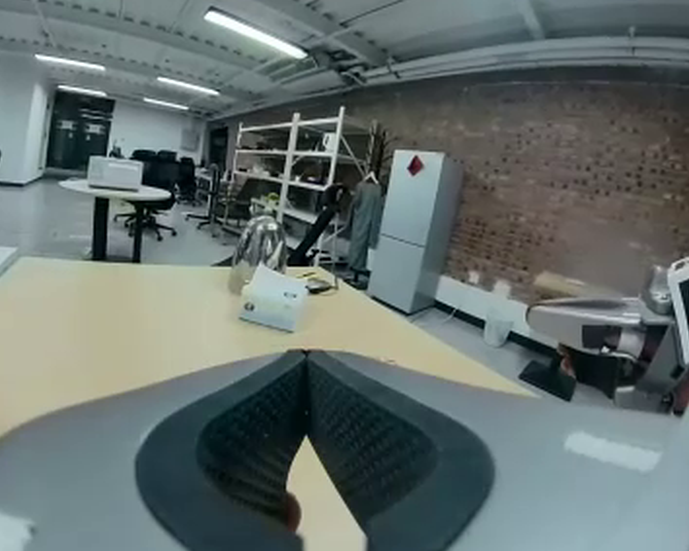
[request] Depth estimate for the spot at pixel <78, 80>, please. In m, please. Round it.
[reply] Along the camera's viewing axis, the spot at pixel <78, 80> is 3.2 metres out.
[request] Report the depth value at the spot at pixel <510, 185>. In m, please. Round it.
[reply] The depth of the spot at pixel <510, 185> is 2.5 metres.
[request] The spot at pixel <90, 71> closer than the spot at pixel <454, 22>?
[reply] No
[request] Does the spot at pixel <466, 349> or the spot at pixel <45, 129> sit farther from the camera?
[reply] Of the spot at pixel <466, 349> and the spot at pixel <45, 129>, the one sitting further away is the spot at pixel <45, 129>.
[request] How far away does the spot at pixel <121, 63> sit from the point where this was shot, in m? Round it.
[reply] Along the camera's viewing axis, the spot at pixel <121, 63> is 3.2 metres out.
